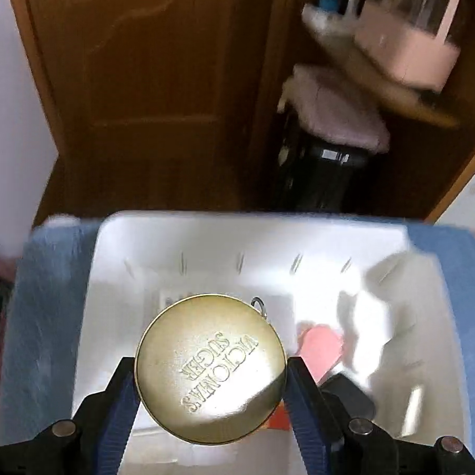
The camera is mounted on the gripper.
Operator: Could you check if the gold cap at (209, 361) is to the left or right of the white tray at (350, 275) in this image?
Robot: left
Operator: Check this for me: is the gold cap at (209, 361) narrower than 40 mm?
Robot: no
Operator: With respect to the camera, is the gold cap at (209, 361) moved farther or closer when it's brought to the white tray at (350, 275)?
Robot: farther
Operator: Considering only the image's vertical axis, to reach the white tray at (350, 275), which way does the gold cap at (209, 361) need to move?
Robot: up
